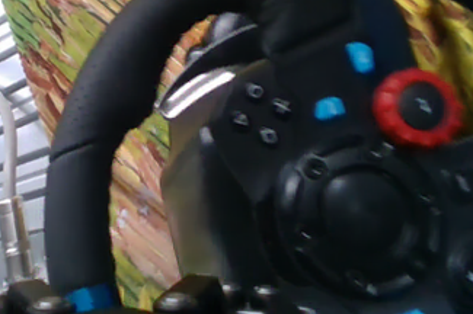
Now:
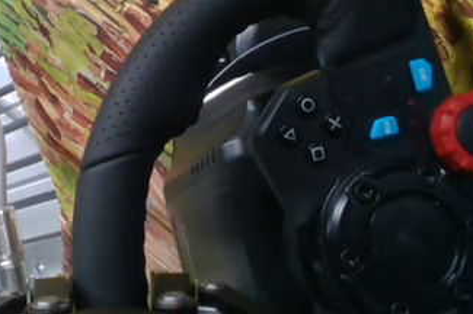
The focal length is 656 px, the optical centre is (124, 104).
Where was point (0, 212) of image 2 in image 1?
[9, 201]
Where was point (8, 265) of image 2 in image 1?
[14, 252]
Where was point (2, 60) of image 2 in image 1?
[16, 56]
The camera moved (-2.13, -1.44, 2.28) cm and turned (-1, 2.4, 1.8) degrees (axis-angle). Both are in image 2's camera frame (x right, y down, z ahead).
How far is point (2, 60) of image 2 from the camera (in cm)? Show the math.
Same point in image 1: (16, 56)
Lens distortion: small
Without the rotation = (16, 56) rotated by (1, -2.4, -1.8) degrees = (-14, 48)
Disparity in x = -14 − 2 = -16 px
Pixels from centre = -14 − 124 = -138 px
Depth = (focal length × move right − pixels from centre × move ahead) ÷ disparity = (656 × (-2.13) − (-138) × 2.28) ÷ (-16) = (-1397.28 − (-314.64)) ÷ (-16) = -1082.64 ÷ (-16) = 67.7 cm
